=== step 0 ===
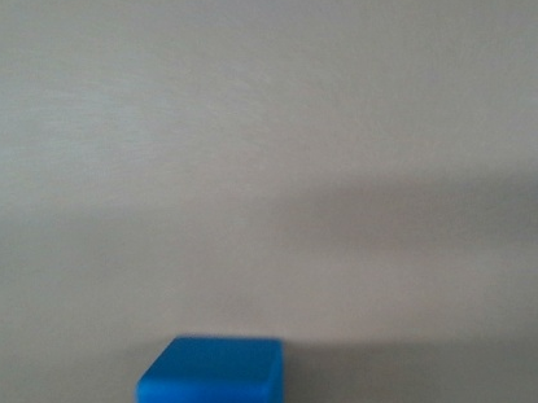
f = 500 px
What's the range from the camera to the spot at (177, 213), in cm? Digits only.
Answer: 21.7
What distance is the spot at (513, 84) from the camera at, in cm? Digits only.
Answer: 19.6
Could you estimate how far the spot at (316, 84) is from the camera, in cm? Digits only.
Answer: 20.5
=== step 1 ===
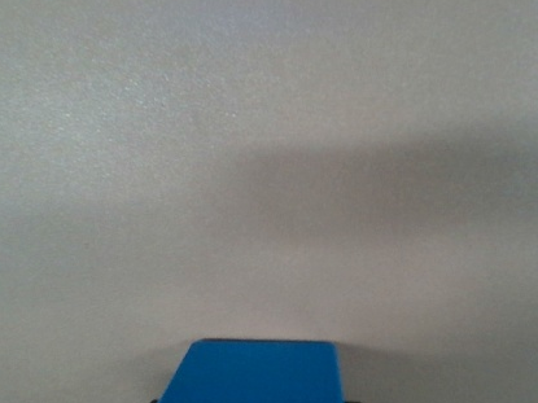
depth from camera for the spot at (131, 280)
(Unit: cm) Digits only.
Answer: 17.0
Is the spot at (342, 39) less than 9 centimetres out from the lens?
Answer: no
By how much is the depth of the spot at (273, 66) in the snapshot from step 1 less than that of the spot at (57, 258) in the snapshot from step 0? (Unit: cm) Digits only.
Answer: 6.9
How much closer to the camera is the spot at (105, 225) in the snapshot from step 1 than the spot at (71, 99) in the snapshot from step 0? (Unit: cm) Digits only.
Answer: 4.9
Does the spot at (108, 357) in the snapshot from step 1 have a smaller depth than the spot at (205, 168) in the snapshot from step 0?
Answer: yes
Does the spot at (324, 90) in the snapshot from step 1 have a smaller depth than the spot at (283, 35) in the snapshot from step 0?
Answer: yes
